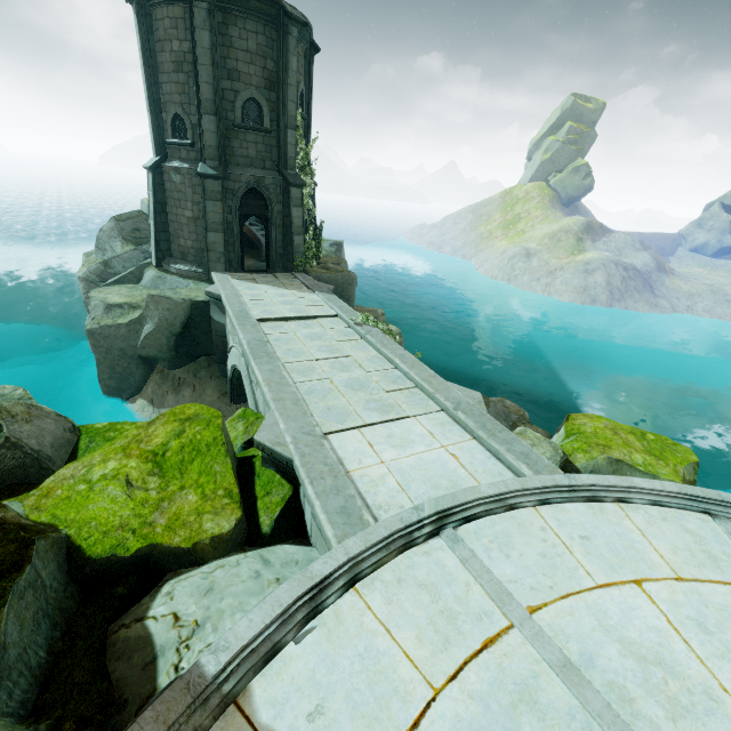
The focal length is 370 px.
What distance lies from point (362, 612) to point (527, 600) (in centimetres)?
196

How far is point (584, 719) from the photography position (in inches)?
132

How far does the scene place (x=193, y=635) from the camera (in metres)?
4.04

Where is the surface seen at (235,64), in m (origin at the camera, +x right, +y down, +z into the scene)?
(-4.85, -11.25, 13.66)

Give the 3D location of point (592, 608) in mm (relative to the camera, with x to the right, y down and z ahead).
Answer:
(2665, 2853, 4297)

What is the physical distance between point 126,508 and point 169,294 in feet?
35.8

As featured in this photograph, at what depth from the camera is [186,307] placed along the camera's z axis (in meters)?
13.8

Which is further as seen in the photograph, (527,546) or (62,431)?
(62,431)

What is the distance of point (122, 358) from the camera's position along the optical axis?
14.9m

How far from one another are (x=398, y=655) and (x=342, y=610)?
706 mm

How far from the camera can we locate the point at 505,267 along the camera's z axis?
152 feet

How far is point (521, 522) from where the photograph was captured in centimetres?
534

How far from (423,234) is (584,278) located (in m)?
38.0

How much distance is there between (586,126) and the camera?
60.8 meters

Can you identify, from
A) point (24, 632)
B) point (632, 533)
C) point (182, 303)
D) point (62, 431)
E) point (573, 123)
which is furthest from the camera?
point (573, 123)

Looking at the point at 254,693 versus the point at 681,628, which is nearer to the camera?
the point at 254,693

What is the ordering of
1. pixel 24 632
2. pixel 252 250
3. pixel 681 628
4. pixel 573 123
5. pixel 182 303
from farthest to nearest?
pixel 573 123 > pixel 252 250 > pixel 182 303 > pixel 681 628 > pixel 24 632

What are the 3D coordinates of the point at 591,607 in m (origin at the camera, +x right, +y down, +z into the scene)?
(2.66, 2.85, 4.31)

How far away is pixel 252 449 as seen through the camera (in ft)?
25.7

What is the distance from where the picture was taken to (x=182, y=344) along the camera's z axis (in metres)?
14.7

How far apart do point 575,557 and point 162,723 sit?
485cm

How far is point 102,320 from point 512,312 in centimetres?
3872
